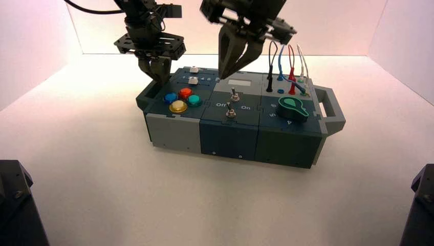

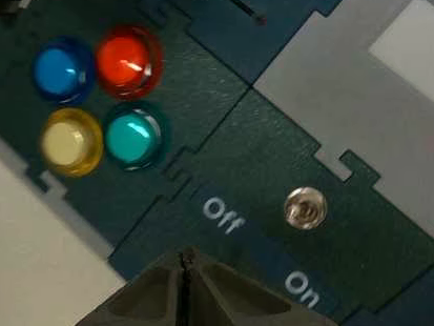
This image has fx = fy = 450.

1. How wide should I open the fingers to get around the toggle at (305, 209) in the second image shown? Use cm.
1.7 centimetres.
